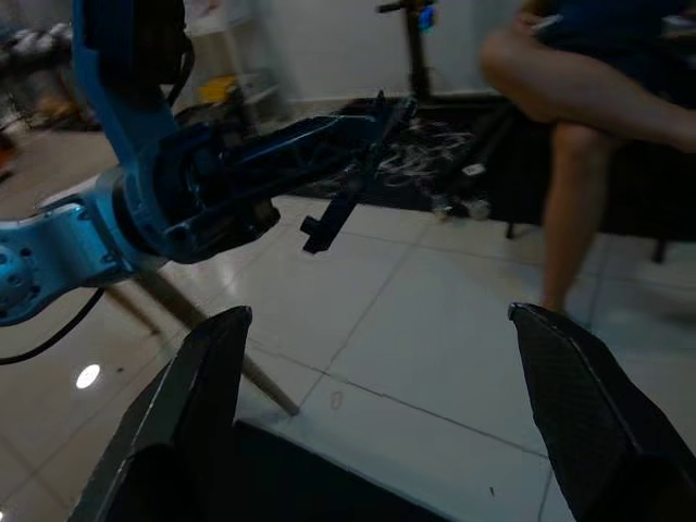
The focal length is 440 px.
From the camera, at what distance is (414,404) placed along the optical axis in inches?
38.88

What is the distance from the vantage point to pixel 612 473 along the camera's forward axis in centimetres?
6.7

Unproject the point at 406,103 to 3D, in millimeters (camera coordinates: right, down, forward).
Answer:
(26, -68, 199)

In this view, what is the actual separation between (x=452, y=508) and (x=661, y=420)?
0.88 m

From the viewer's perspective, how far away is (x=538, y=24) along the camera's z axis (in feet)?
3.64

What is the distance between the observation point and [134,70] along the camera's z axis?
218 millimetres

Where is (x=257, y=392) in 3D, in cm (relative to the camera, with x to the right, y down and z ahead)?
(-23.4, 35.0, 111.9)

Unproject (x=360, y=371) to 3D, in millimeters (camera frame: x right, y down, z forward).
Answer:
(28, 289, 1091)

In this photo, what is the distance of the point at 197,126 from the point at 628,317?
1.11 m

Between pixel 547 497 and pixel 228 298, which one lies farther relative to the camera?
pixel 228 298

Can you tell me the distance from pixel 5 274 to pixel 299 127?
0.564 ft

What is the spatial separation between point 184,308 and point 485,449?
0.66 m

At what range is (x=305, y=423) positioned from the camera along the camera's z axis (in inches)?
40.09

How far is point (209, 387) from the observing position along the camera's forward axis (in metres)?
0.08

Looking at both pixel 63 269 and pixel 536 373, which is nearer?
pixel 536 373

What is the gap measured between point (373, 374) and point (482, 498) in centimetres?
35.7

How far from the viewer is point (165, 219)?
0.21 metres

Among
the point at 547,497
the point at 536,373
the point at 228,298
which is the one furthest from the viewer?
the point at 228,298

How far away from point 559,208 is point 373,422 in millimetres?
612

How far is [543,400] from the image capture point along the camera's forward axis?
8.8cm

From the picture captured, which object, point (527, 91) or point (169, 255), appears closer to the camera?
point (169, 255)

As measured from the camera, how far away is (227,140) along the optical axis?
0.20 m

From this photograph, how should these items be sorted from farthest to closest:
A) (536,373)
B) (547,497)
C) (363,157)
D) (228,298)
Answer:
1. (228,298)
2. (547,497)
3. (363,157)
4. (536,373)
